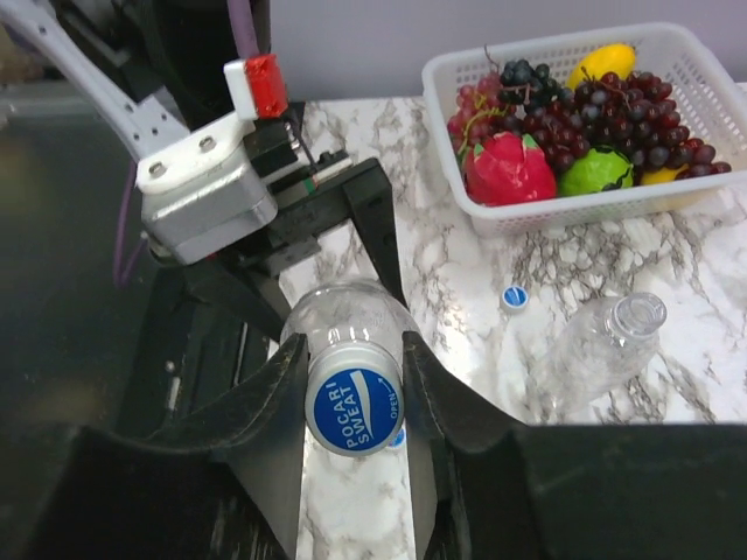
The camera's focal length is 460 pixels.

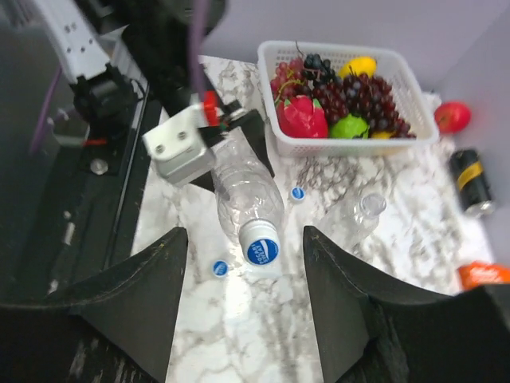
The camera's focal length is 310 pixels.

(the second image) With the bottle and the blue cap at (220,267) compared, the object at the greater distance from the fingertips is the blue cap.
